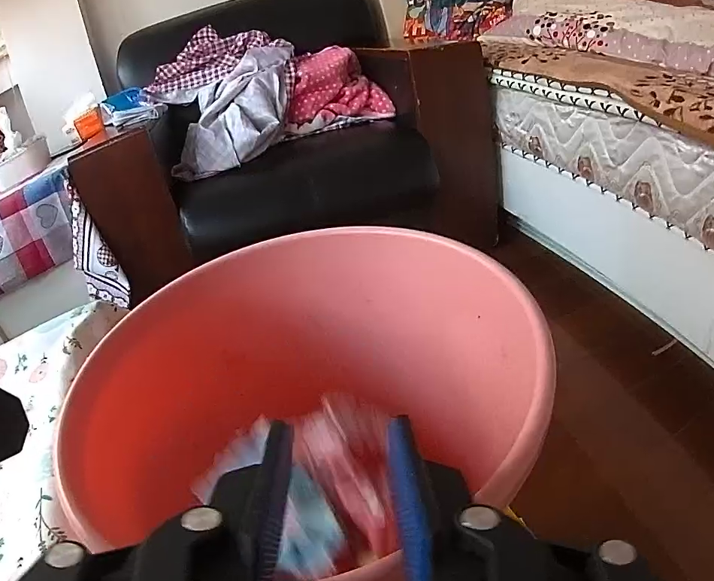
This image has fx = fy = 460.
From the camera, how far is the pink plastic bin near [262, 336]? Round it. 11 in
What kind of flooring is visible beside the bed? Dark brown wood-look flooring
The black armchair near [300, 177] vs the surface at [666, 250]: is the first one nearer the camera? (Y/N) N
How far away from the viewer does the bed near [713, 155] sit? Round it. 20 in
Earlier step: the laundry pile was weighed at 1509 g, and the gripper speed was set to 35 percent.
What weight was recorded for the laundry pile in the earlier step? The laundry pile was recorded at 1509 g.
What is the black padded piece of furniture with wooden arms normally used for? Sitting on
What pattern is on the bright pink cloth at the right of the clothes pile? It has small white polka dots.
